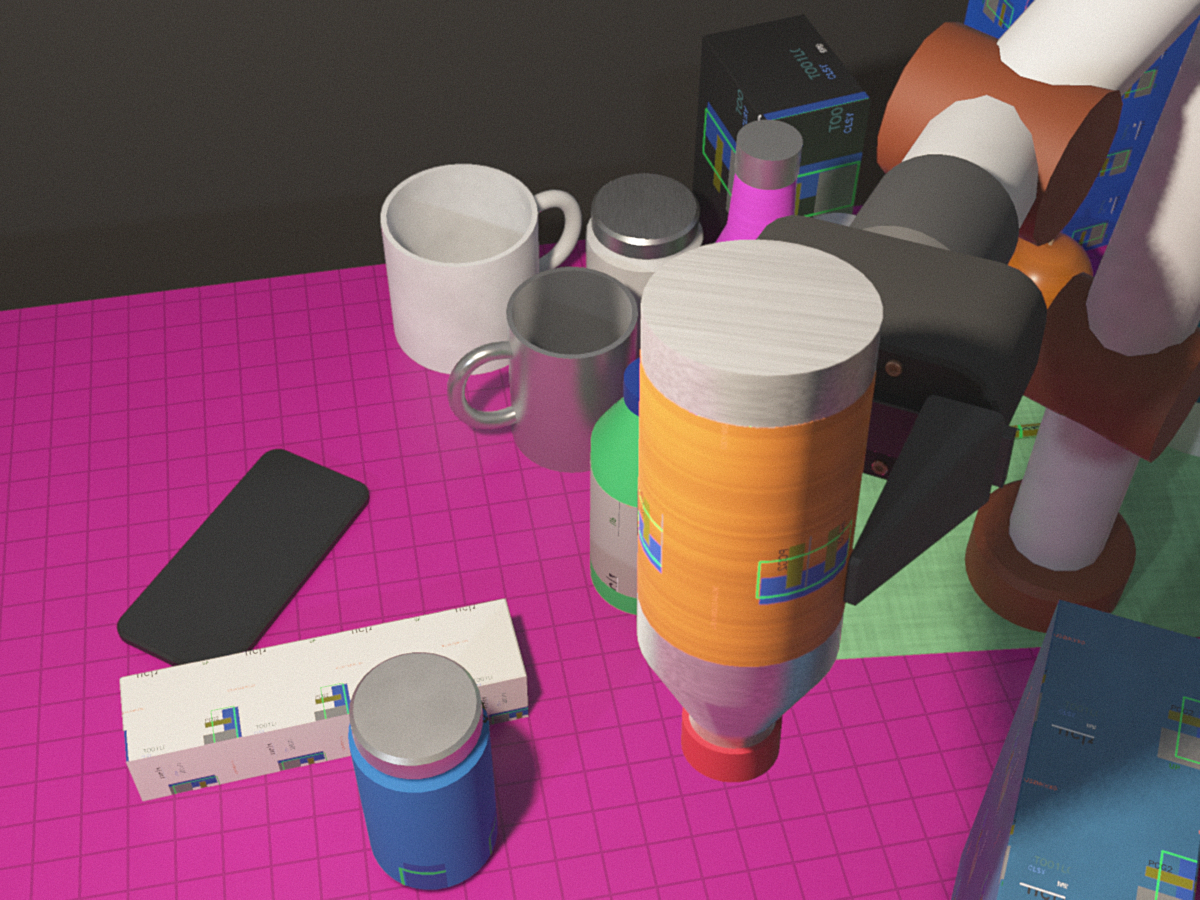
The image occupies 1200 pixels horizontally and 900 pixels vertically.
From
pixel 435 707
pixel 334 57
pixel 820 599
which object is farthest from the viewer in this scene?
pixel 334 57

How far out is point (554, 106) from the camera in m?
1.312

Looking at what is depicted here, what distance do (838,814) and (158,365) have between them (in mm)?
480

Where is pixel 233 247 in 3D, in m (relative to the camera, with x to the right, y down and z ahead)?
(-0.312, -0.173, 1.357)

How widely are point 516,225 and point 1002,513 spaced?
0.333 meters

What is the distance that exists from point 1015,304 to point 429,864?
37.9 cm

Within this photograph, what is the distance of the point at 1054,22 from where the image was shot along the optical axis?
58.2 centimetres

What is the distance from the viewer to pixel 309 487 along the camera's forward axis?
0.881 metres

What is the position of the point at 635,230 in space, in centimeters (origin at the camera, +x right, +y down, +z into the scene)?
(2.0, -12.3, 89.0)

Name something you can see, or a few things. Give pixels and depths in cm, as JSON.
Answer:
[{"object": "jar", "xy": [424, 769], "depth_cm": 65.2}]

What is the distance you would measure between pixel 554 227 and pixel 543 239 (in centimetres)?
1.6

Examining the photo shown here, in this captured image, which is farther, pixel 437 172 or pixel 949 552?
pixel 437 172

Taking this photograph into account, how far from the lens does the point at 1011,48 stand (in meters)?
0.591

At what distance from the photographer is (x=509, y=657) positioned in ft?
2.534

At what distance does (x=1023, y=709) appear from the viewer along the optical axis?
61.8 centimetres

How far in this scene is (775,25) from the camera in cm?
91.9

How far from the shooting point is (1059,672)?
0.571 meters

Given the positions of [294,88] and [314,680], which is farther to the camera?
[294,88]
